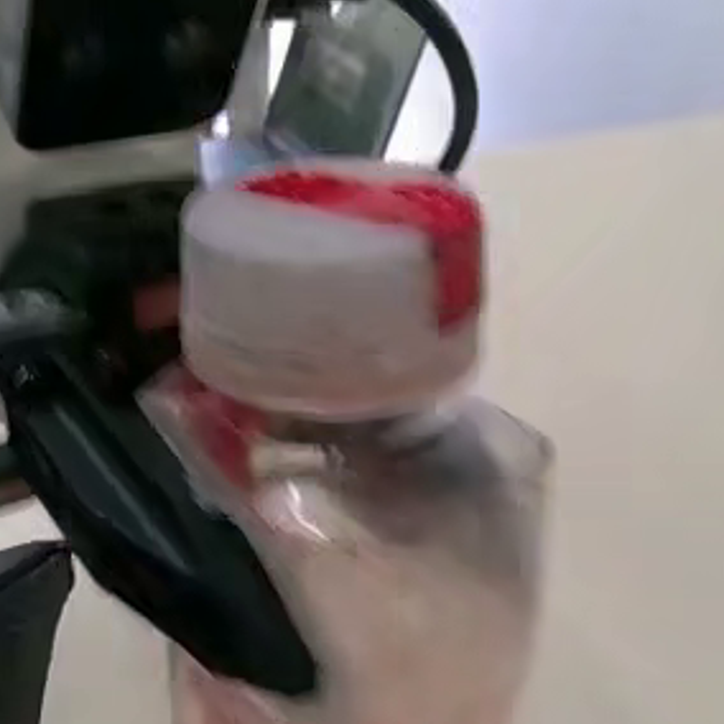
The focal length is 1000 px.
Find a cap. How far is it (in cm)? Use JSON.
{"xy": [330, 271], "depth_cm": 12.0}
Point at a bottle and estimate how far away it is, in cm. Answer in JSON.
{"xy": [386, 490], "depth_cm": 13.5}
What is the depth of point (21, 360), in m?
0.177
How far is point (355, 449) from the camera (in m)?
0.136
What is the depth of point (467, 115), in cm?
24.4
